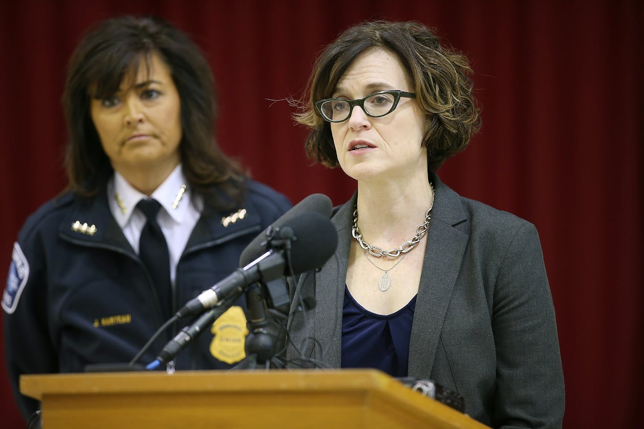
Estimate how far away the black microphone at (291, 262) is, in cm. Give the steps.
Opposite edges: (198, 316), (314, 212)
Real size across the view ≈ 20.9 cm
Apparent size = √((314 − 198)² + (316 − 212)²) = 156 px
Focal length ≈ 3580 px
Depth = focal length × real size / apparent size = 3580 × 20.9 / 156 = 479.6 cm
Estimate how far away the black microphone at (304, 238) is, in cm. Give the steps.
Opposite edges: (240, 267), (327, 196)
Real size across the view ≈ 15.3 cm
Apparent size = √((327 − 240)² + (267 − 196)²) = 112 px
Depth = focal length × real size / apparent size = 3580 × 15.3 / 112 = 489.1 cm
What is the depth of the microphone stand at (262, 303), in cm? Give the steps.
Opposite edges: (269, 228), (261, 366)
Real size across the view ≈ 18.5 cm
Apparent size = √((269 − 261)² + (366 − 228)²) = 138 px
Depth = focal length × real size / apparent size = 3580 × 18.5 / 138 = 479.9 cm
